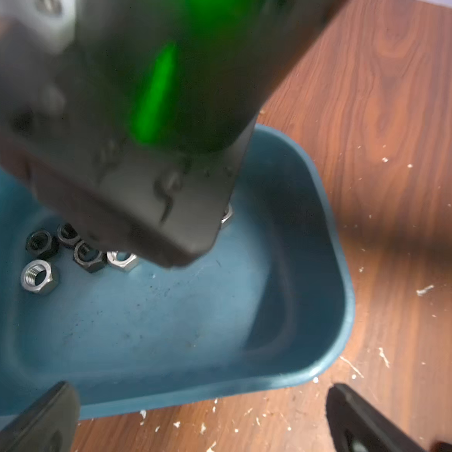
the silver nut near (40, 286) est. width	3 centimeters.
